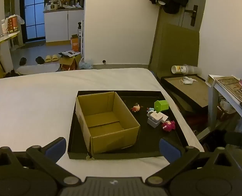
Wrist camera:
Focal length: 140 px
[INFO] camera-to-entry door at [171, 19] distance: 53.3 inches.
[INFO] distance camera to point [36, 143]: 16.7 inches.
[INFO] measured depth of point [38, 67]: 68.8 inches.
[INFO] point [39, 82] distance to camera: 28.4 inches.
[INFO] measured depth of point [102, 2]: 53.5 inches.
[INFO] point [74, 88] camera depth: 27.8 inches.
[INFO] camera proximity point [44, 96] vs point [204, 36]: Point [44, 96].
